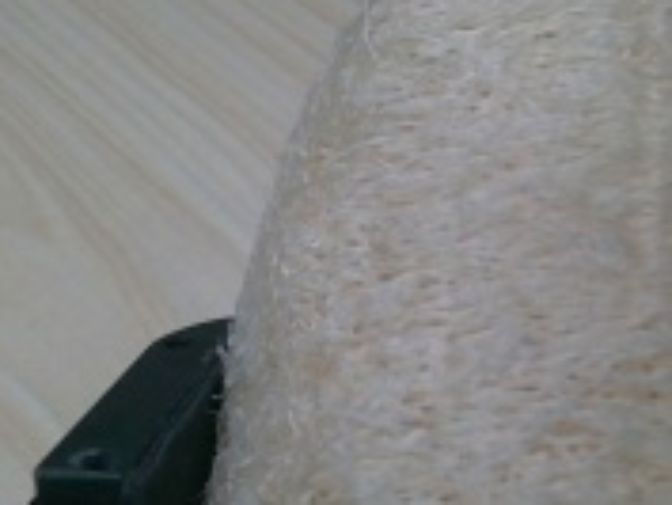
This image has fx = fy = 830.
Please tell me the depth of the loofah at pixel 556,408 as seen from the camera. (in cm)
The camera is 6 centimetres from the loofah at pixel 556,408.
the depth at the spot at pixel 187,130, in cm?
I'd say 25 centimetres.
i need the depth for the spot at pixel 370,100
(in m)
About 0.08 metres.
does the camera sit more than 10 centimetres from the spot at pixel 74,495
No
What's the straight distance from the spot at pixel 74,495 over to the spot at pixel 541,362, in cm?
Roughly 4 centimetres.
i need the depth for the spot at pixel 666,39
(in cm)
Close to 8 centimetres.
